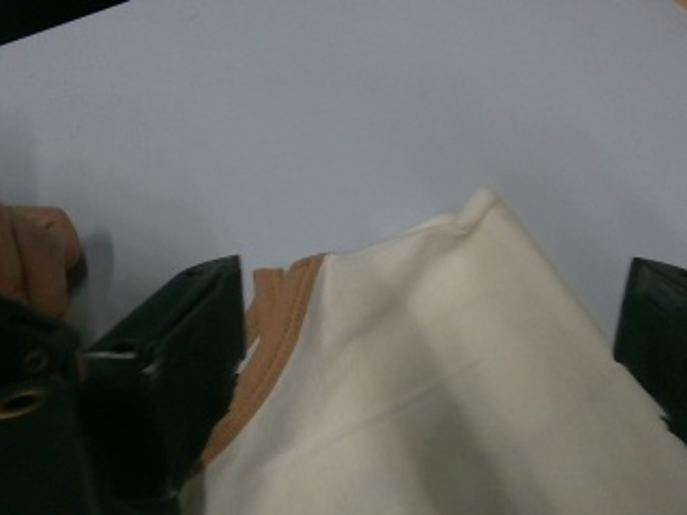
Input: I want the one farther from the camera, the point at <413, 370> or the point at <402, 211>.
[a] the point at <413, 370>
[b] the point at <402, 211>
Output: b
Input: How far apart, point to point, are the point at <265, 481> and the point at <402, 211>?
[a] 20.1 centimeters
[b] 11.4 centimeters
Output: b
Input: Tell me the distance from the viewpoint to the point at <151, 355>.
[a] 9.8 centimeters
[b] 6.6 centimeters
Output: b
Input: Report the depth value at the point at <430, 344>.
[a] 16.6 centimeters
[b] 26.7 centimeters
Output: a
